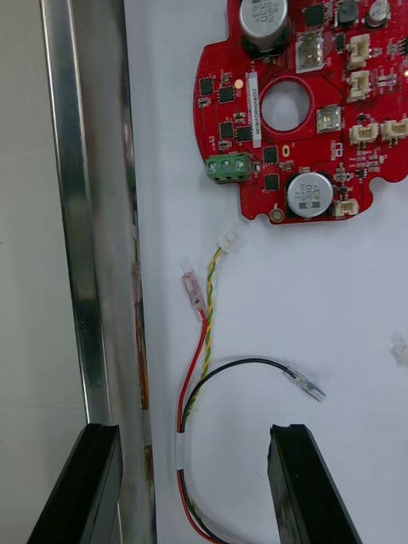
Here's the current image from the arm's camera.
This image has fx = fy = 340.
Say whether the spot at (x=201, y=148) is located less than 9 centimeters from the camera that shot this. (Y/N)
N.
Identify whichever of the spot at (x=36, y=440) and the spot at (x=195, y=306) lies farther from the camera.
The spot at (x=36, y=440).
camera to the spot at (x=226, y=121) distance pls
13.6 centimeters.
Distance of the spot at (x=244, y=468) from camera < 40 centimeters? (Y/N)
Y.
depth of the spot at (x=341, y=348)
15.7 centimeters.
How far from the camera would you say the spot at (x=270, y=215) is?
13.9 centimeters.
